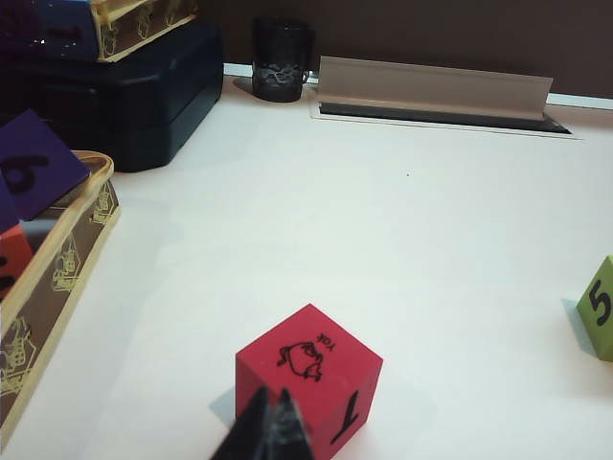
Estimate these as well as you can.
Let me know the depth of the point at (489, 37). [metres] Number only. 0.676
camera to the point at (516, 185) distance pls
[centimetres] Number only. 48.7
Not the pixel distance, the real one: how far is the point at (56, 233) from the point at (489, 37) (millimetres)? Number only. 665
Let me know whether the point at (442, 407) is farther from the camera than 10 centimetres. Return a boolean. True
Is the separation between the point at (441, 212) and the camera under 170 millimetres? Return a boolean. False
